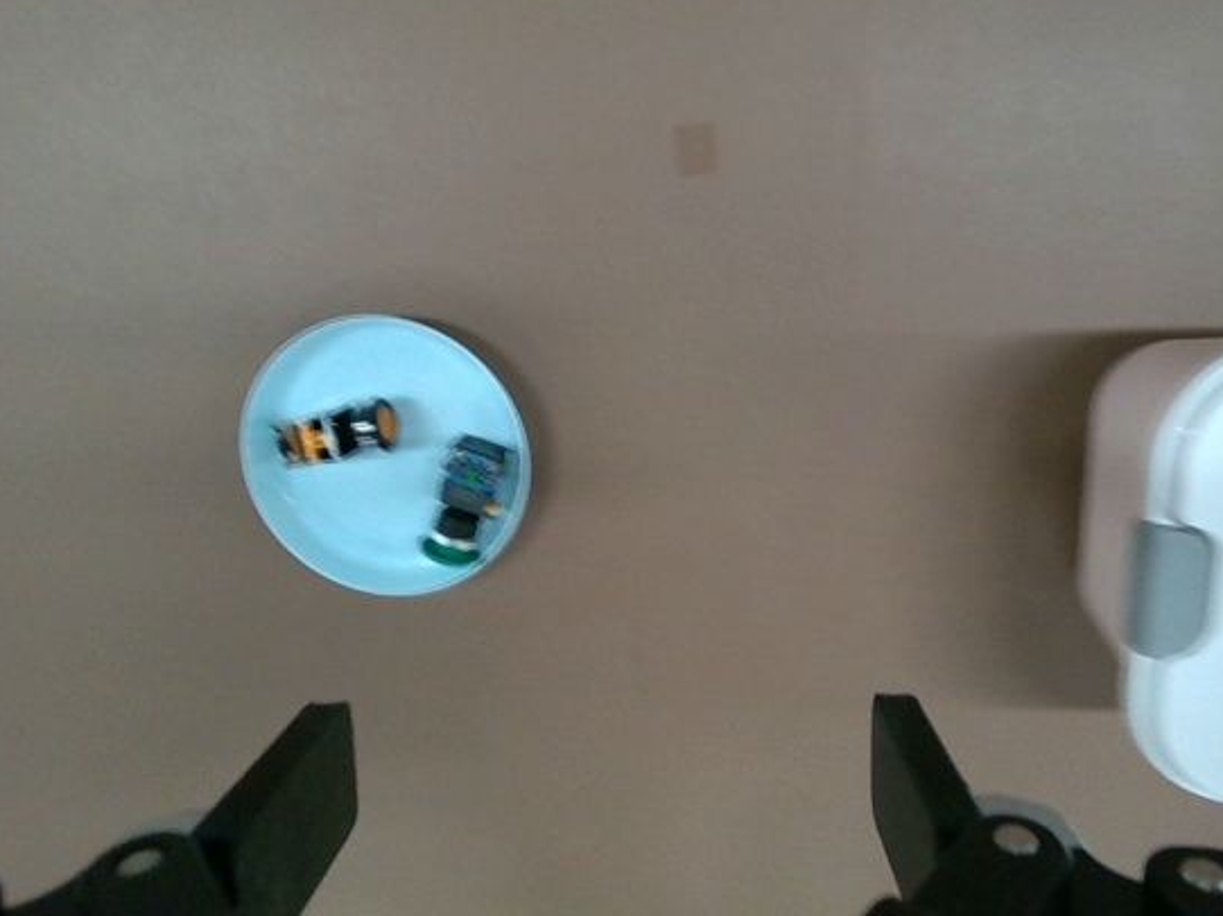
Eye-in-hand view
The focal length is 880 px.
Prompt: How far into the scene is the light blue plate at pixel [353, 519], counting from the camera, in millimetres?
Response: Somewhere near 584 mm.

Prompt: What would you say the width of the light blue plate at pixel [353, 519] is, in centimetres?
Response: Best guess: 19 cm.

